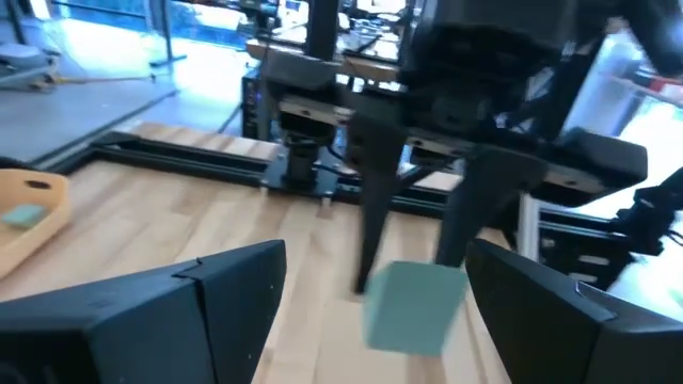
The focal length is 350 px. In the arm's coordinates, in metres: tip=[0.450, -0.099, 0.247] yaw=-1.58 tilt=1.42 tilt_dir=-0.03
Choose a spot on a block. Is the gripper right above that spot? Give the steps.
Block: pixel (415, 304)
Going straight down, the gripper lands: below the picture
Offset right in the picture ≈ 0.021 m
Offset up in the picture ≈ 0.007 m
Picture right, in the arm's axes = (cos(yaw), sin(yaw)) = (cos(-1.58), sin(-1.58)) = (-0.009, -1.000)
Picture up, in the arm's axes = (-sin(yaw), cos(yaw)) = (1.000, -0.009)
Move = offset right · picture right + offset up · picture up = 0.021 · (-0.009, -1.000) + 0.007 · (1.000, -0.009) = (0.007, -0.021) m
Target = tip + move = (0.450, -0.099) + (0.007, -0.021) = (0.457, -0.120) m
Length of the move = √(0.007² + (-0.021)²) = 0.022 m
Lined up (within 0.02 m)? 0.022 ≥ 0.02, so no
